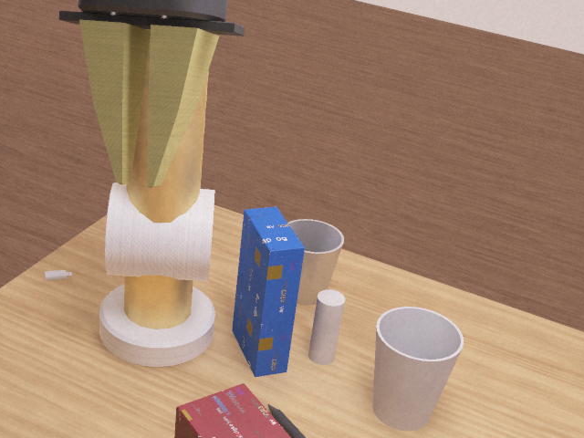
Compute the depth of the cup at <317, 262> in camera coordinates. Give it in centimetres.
106.7 centimeters.

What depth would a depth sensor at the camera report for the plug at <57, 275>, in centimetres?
109.4 centimeters.

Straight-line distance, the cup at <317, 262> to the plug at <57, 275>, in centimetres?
33.1 centimeters.

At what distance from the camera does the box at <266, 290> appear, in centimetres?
92.0 centimeters.

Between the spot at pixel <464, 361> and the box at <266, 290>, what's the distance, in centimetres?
28.5 centimeters.

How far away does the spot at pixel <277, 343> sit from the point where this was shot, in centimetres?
96.6 centimeters.

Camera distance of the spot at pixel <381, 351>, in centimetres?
89.7 centimeters.

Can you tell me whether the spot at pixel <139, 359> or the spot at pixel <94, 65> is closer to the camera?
The spot at pixel <94, 65>.

